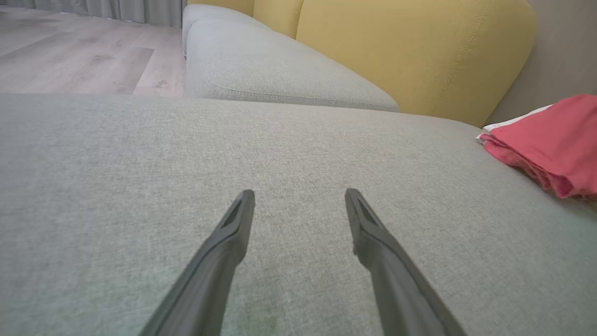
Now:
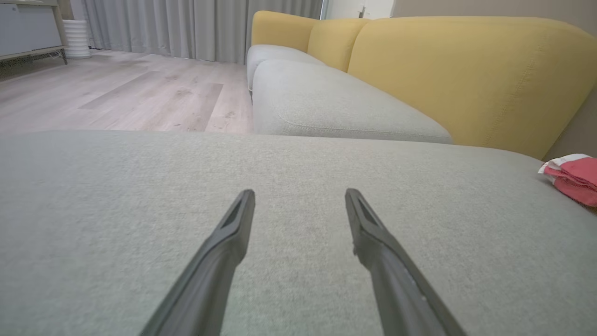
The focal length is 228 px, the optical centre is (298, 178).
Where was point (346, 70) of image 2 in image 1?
[294, 36]
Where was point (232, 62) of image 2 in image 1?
[167, 25]
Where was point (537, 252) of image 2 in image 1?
[501, 229]
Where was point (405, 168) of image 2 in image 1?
[351, 135]
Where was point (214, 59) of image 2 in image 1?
[144, 21]
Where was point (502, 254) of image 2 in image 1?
[466, 237]
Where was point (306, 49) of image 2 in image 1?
[251, 12]
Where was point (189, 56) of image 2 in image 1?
[112, 16]
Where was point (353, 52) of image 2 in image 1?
[301, 17]
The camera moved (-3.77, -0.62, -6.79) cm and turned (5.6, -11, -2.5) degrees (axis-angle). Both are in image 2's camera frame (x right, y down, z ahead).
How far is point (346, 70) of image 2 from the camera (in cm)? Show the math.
Same point in image 1: (294, 36)
Lens distortion: small
Without the rotation = (294, 36) rotated by (-5.6, 11, 2.5) degrees = (343, 64)
Shift in y = 64 − 70 = -6 px, too small to triangulate
Depth ≈ 156.5 cm
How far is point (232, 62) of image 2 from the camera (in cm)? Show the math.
Same point in image 1: (167, 25)
Lens distortion: small
Without the rotation = (167, 25) rotated by (-5.6, 11, 2.5) degrees = (231, 62)
Shift in x = 231 − 232 = -1 px, too small to triangulate
Depth ≈ 324.3 cm
